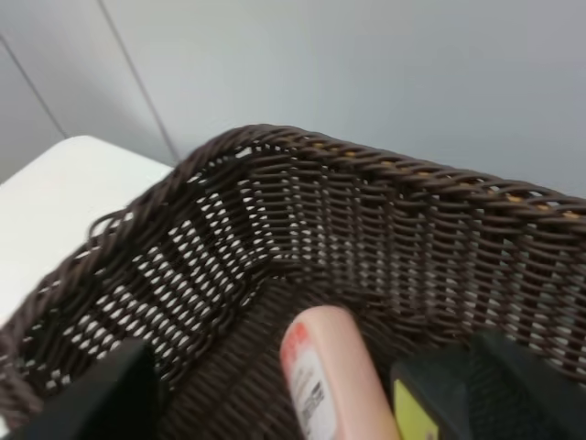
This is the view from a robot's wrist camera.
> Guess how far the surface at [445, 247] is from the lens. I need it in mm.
306 mm
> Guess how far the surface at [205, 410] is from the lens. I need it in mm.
326 mm
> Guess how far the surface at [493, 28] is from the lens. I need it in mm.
285 mm
